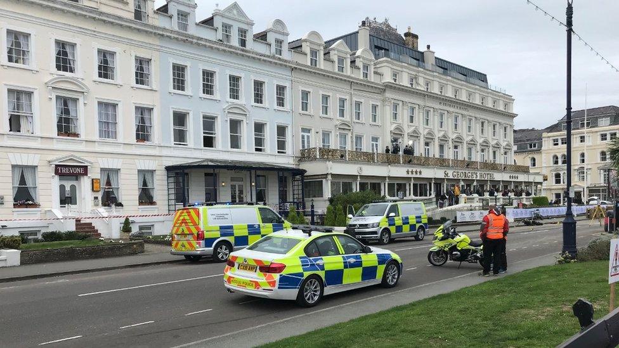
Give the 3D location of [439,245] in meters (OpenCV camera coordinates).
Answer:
(3.81, 2.09, 14.62)

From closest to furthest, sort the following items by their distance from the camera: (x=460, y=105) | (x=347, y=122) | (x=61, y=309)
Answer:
1. (x=61, y=309)
2. (x=347, y=122)
3. (x=460, y=105)

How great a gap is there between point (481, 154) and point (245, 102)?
35544 mm

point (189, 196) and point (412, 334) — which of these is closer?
point (412, 334)

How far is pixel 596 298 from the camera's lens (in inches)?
330

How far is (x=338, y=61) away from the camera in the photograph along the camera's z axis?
4100 cm

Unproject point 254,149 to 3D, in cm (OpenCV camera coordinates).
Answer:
(-377, -164, 3400)

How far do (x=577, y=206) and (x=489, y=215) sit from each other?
45168 mm

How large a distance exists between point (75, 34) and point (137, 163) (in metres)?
7.36

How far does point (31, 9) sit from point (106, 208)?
10.4 metres

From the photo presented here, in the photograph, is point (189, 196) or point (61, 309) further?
point (189, 196)

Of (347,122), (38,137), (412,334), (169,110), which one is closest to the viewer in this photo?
(412,334)

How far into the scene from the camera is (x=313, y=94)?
38.4 meters

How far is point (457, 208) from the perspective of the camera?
38281 millimetres

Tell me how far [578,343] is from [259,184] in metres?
31.8

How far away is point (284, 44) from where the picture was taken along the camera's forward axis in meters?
36.3

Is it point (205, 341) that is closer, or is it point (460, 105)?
point (205, 341)

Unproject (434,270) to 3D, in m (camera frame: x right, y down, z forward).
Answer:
(3.53, 2.73, 14.09)

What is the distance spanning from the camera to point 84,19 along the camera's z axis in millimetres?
25922

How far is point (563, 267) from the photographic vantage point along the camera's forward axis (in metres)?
12.4

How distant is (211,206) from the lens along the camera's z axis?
1680 centimetres

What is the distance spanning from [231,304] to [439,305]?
159 inches

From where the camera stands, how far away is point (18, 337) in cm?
768
